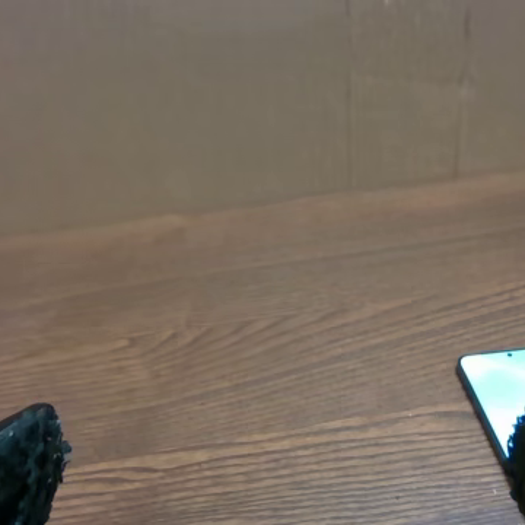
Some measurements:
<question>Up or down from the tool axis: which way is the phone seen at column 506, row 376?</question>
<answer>down</answer>
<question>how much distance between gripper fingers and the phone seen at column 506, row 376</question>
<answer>264 mm</answer>
